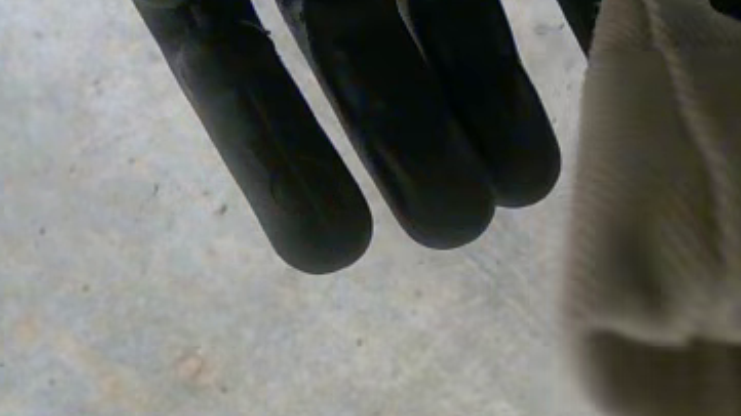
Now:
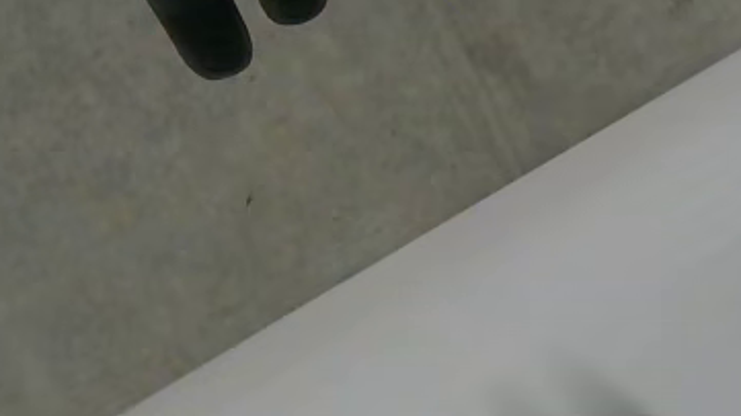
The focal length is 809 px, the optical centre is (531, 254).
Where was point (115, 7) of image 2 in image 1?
out of view
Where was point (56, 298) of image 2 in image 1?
out of view
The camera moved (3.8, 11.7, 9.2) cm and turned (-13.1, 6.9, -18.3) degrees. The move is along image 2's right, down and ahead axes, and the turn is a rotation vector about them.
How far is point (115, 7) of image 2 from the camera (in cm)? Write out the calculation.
Match in image 1: out of view, so can't triangulate
Depth by eye ≈ 61.0 cm
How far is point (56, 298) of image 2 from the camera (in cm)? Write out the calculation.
Match in image 1: out of view, so can't triangulate
Depth by eye ≈ 63.7 cm
